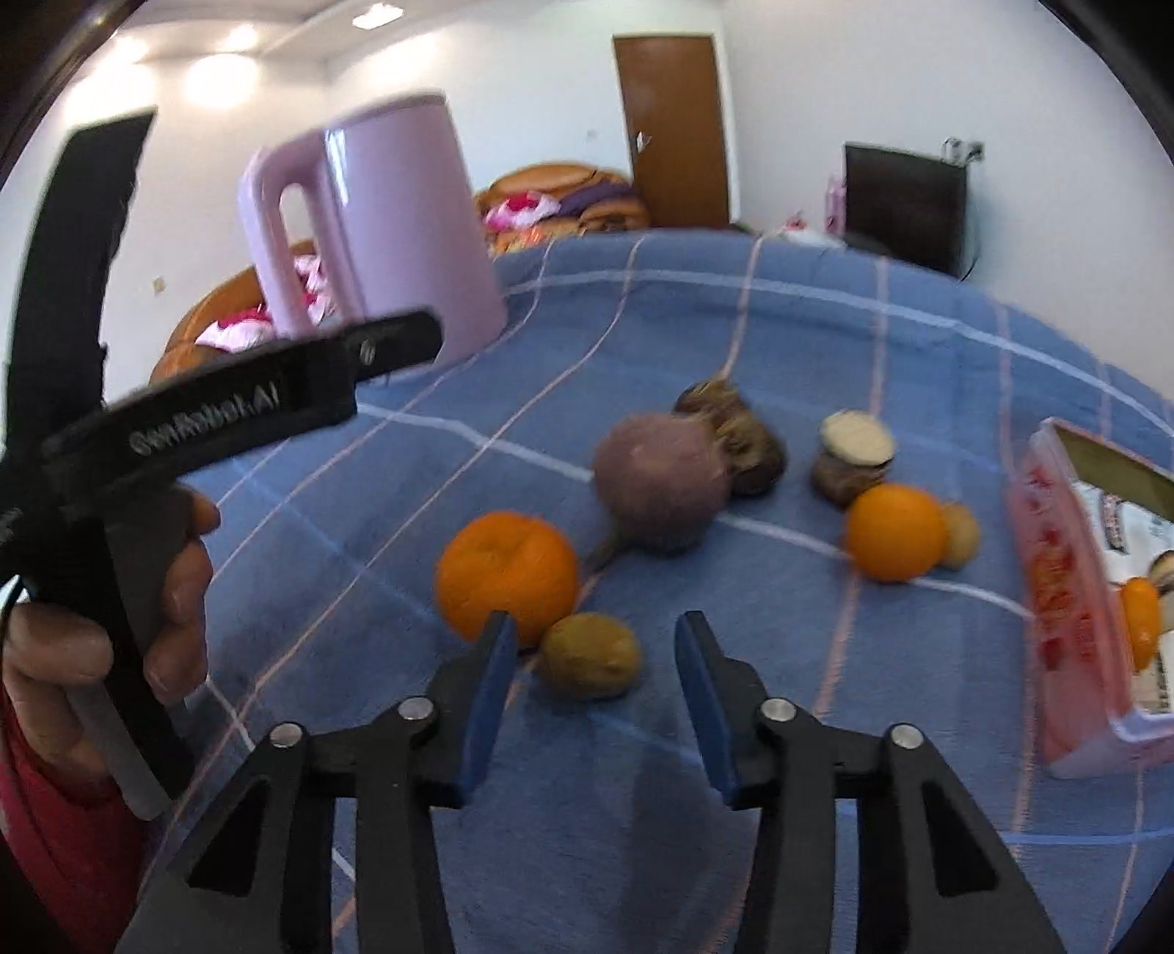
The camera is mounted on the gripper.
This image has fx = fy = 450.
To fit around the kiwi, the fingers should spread 3.0 cm.
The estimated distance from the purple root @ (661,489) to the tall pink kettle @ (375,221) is 26.3 cm.
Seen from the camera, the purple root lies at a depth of 13.9 cm.
